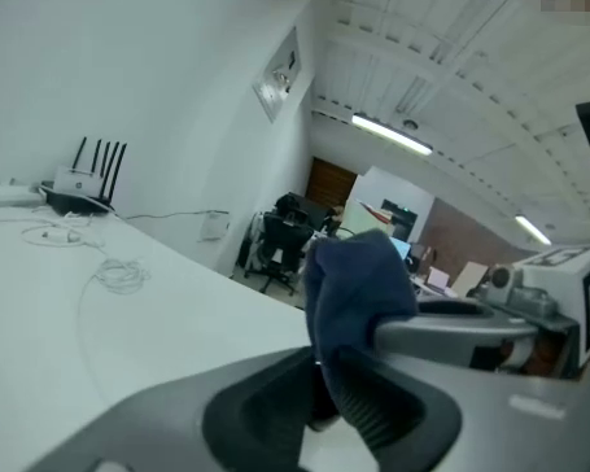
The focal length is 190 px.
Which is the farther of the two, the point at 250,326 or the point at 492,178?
the point at 492,178

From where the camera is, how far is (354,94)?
2.400m

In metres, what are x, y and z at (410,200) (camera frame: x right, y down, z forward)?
(2.702, -0.886, 4.119)

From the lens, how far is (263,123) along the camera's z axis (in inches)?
53.41

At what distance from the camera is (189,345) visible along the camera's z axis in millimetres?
230

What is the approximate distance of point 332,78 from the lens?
2.269 m

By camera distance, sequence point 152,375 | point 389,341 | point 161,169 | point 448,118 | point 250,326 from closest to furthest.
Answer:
point 389,341
point 152,375
point 250,326
point 161,169
point 448,118

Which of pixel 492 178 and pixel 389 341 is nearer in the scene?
pixel 389 341

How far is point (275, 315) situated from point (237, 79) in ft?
3.947

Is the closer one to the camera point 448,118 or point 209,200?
point 209,200

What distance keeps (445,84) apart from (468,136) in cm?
111.6

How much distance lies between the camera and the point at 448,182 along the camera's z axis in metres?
3.021

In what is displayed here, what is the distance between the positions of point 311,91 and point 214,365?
3.376 meters

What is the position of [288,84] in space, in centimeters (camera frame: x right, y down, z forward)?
(-7.8, -120.1, 136.0)

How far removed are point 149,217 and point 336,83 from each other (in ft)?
9.342

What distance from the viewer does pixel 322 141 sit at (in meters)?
3.555

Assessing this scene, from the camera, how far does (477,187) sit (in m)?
2.646

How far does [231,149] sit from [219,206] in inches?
15.16

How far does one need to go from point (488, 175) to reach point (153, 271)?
4.155m

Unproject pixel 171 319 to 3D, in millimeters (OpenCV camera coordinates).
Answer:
(-191, 123, 261)

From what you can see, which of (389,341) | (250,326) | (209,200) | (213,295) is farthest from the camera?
(209,200)

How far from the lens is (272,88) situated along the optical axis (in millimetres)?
1196

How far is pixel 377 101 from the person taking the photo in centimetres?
232.9
